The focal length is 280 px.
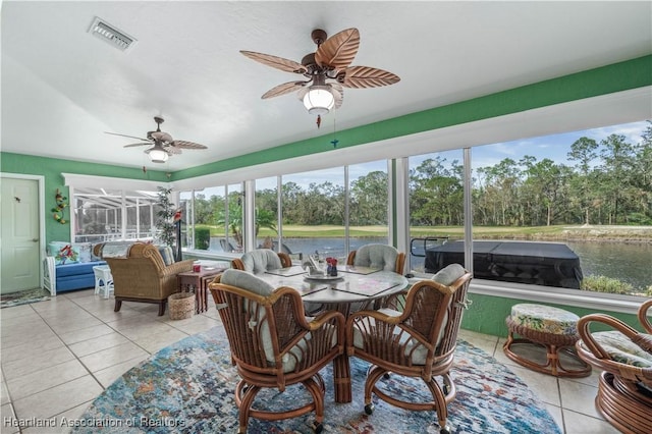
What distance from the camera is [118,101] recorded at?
4078 mm

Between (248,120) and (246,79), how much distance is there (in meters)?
0.99

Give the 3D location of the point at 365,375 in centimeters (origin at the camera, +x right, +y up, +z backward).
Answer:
(34, -137, -241)

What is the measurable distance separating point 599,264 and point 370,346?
2.66 meters

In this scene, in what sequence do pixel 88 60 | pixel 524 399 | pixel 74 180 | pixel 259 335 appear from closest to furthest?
1. pixel 259 335
2. pixel 524 399
3. pixel 88 60
4. pixel 74 180

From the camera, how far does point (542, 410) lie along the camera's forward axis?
192cm

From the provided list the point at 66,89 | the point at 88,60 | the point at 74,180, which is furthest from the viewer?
the point at 74,180

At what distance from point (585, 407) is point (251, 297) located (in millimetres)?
2426

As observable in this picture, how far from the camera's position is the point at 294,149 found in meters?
4.93

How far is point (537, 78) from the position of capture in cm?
280

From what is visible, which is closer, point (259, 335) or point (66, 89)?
point (259, 335)

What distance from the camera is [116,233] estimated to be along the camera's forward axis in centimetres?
678

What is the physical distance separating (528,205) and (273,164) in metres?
3.86

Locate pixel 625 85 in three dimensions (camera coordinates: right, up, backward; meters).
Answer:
(2.64, 1.17, -2.47)

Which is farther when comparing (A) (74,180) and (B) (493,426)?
(A) (74,180)

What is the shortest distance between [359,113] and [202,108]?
2273mm

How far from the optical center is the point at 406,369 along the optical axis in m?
1.73

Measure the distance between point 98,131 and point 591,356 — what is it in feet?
23.4

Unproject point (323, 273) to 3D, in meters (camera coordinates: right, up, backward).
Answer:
(-0.02, -0.52, -2.58)

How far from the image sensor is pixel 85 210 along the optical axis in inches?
247

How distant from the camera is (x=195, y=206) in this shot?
7137 mm

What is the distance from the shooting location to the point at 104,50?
3086 mm

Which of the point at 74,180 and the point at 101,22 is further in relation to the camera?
the point at 74,180
